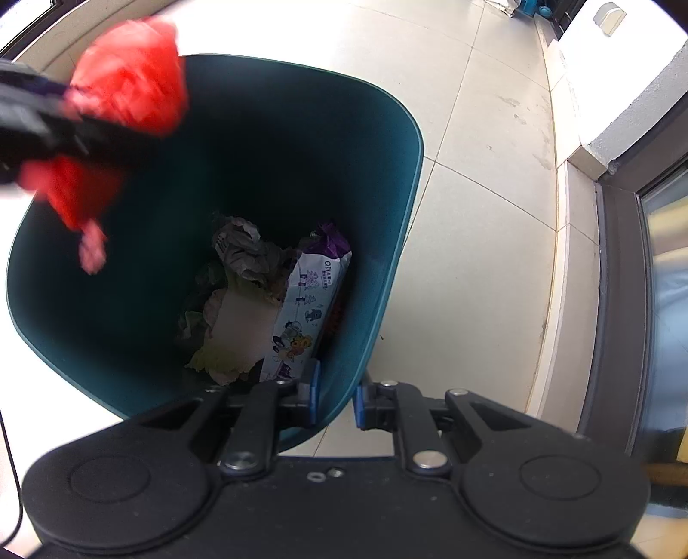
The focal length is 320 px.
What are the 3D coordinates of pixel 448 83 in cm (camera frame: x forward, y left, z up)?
(58.5, -23.8, 48.3)

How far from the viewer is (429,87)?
569mm

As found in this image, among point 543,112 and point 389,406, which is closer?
point 389,406

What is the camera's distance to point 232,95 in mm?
172

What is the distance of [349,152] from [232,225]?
6.24 inches

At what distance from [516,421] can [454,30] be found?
110.4cm

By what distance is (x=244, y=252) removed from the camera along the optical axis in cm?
32.1

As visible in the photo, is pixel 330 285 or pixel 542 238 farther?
pixel 542 238

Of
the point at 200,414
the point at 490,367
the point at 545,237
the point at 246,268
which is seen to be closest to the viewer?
the point at 200,414

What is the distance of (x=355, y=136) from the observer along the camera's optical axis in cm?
18.3

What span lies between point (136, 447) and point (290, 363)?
0.267 m

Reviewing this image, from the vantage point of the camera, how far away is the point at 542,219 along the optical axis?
501mm

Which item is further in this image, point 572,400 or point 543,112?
point 543,112

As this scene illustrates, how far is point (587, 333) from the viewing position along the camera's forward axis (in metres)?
0.405

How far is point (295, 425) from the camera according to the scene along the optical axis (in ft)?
0.324

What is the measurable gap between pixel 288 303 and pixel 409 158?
17.5cm

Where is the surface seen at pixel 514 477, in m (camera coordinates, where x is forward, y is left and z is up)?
(0.047, -0.032, -0.035)

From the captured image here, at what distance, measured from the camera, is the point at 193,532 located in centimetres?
3.5

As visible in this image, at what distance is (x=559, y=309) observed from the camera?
1.375ft

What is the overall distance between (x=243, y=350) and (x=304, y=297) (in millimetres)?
119

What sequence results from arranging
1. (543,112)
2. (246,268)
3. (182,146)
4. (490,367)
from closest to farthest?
(182,146)
(246,268)
(490,367)
(543,112)

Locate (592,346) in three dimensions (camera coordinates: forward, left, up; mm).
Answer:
(399, -404, -86)

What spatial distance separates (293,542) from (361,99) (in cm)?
19.0
